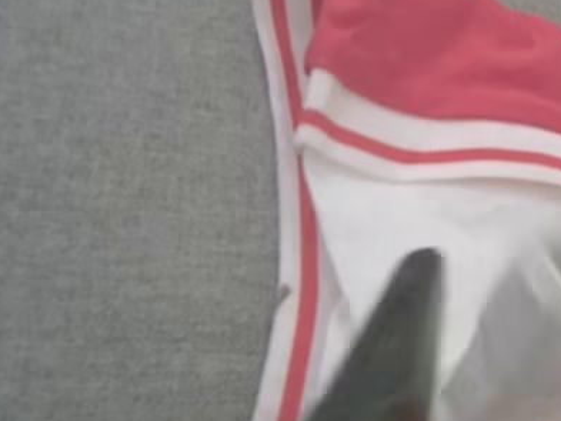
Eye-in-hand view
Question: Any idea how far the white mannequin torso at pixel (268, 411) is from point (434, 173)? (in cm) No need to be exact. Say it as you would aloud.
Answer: not in frame

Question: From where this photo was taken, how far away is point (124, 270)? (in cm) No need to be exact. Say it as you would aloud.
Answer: fifteen centimetres

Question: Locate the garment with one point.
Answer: (504, 79)

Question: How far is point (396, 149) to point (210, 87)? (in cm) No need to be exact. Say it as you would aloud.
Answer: five centimetres

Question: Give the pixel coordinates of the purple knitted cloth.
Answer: not visible

